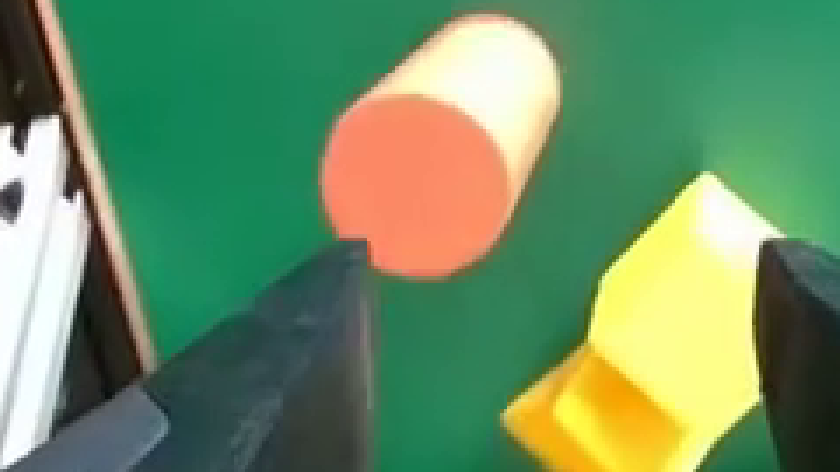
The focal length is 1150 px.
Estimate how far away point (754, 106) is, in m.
0.217
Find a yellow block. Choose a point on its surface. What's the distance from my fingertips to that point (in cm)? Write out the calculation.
Where the fingertips would meet: at (588, 288), depth ≈ 10.9 cm
Yellow block: at (642, 358), depth ≈ 20.3 cm
Ahead = object depth - fingertip depth = 20.3 - 10.9 = 9.4 cm
Right of the fingertips ≈ 1.9 cm
Down from the fingertips ≈ 2.8 cm
Straight-line distance = sqrt(ahead^2 + right^2 + down^2) = sqrt(9.4^2 + 1.9^2 + 2.8^2) = 10.0 cm
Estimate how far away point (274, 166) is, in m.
0.242
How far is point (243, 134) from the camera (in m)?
0.242
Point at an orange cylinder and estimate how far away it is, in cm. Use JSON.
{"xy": [442, 145], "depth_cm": 17.2}
